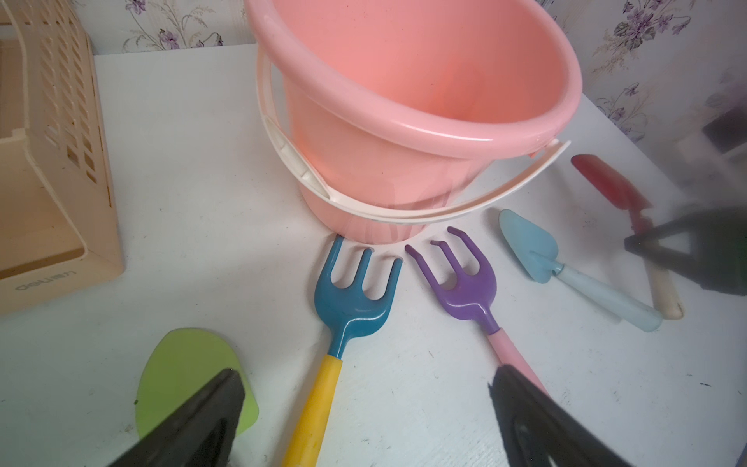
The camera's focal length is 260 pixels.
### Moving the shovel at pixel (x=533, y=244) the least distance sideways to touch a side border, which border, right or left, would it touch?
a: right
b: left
a

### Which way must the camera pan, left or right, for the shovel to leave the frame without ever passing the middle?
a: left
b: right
a

